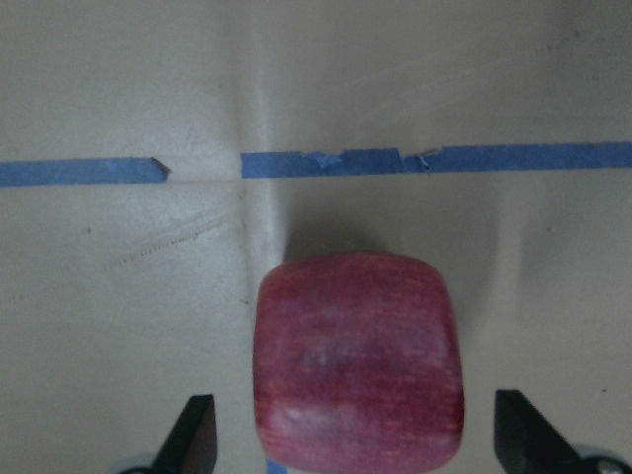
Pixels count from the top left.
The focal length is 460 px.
Measured point to point, the surface at (560, 192) and the surface at (170, 231) are 15 cm apart.
The distance from the surface at (124, 352) to the surface at (459, 334) is 15 cm.
Ranking the surface at (459, 334) and the surface at (187, 74) by depth, the farther comes out as the surface at (459, 334).
Depth-wise, of the surface at (142, 181) and the surface at (124, 352), the nearer is the surface at (142, 181).
The surface at (534, 95) sits 16 cm from the camera.
Going straight from the surface at (534, 95) to the surface at (142, 181) covers 15 cm.
